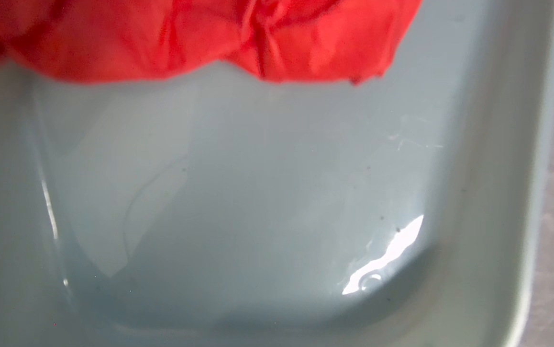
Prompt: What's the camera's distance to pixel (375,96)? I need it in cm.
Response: 8.4 centimeters.

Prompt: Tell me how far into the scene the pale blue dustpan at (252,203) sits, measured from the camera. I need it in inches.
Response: 3.3 inches.

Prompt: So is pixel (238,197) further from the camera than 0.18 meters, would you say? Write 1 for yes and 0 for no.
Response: 0

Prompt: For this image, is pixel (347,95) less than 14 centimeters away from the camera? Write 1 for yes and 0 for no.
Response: 1

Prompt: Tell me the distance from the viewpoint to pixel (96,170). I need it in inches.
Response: 3.2 inches.

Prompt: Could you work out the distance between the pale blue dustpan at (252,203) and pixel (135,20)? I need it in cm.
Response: 4.6 centimeters.

